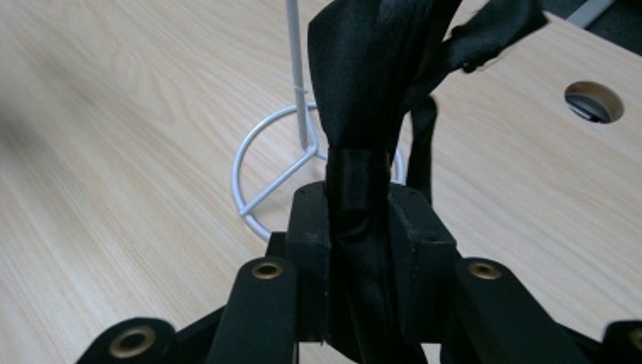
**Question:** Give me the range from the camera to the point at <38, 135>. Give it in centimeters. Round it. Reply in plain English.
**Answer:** Looking through the camera, the point at <38, 135> is about 32 centimeters away.

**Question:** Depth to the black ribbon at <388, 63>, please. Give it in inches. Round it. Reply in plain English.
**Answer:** From the lens, the black ribbon at <388, 63> is about 3 inches away.

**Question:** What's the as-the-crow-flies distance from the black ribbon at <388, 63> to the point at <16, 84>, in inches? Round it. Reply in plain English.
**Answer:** The vector from the black ribbon at <388, 63> to the point at <16, 84> has a length of 16 inches.

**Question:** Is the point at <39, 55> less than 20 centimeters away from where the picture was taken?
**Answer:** Nope.

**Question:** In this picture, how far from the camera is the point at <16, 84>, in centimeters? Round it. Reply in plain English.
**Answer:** Seen from the camera, the point at <16, 84> lies at a depth of 35 centimeters.

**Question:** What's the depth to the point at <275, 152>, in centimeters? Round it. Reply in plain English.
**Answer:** Relative to the camera, the point at <275, 152> sits at a depth of 31 centimeters.

